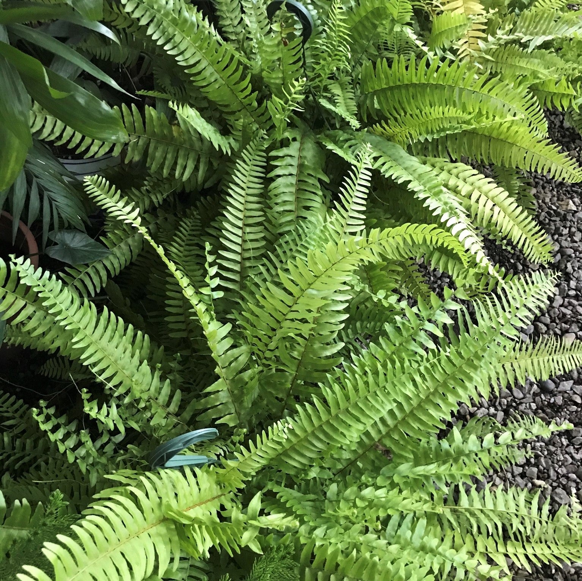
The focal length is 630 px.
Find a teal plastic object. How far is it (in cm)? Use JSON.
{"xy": [177, 447], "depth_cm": 81.3}
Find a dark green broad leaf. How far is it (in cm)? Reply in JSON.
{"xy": [63, 52], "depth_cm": 100.0}
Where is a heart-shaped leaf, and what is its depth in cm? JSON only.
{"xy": [75, 247], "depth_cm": 113.4}
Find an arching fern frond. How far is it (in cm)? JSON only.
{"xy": [215, 333], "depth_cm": 89.9}
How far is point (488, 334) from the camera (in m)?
0.922
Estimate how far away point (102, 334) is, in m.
0.909
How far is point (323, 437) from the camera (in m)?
0.893
